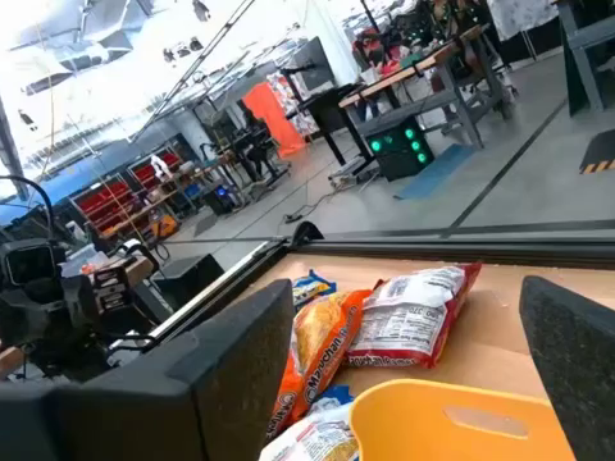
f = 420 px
Nudging the yellow bin at <422, 420> so it sits nearer the image's vertical centre line means moving it which way, left or right?
Answer:
left
After a vertical cut through the gripper's center, which piece, right or left, should I keep to get rid of the orange Maruchan noodle packet at <327, 319>?
Answer:
right
